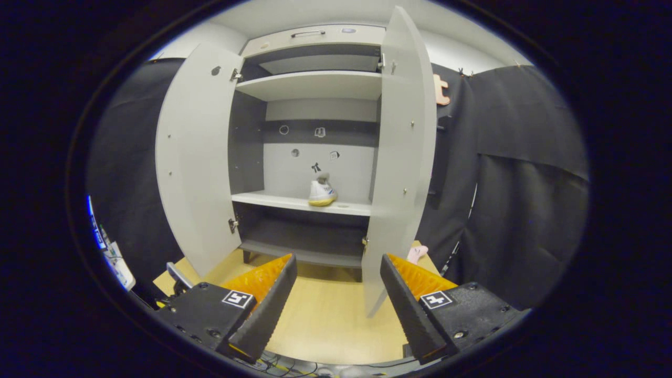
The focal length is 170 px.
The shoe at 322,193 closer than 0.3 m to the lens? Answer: No.
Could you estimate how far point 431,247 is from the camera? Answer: 1.025 m.
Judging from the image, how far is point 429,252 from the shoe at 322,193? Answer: 1.046 m.
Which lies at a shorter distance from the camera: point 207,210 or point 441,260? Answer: Point 207,210.
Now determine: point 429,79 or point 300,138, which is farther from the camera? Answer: Point 300,138.
